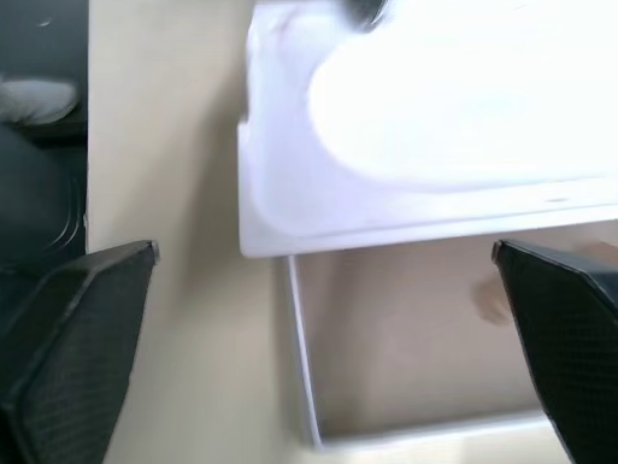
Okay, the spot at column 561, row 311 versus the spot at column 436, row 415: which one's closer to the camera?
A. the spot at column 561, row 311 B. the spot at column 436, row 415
A

